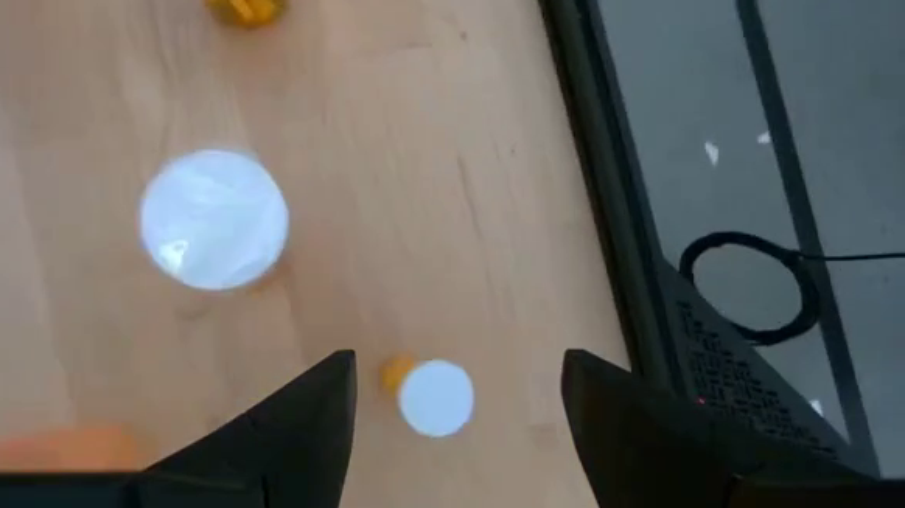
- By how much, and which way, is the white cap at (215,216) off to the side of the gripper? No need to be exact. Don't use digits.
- three inches left
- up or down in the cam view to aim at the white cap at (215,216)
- up
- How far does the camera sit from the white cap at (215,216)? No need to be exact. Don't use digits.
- six inches
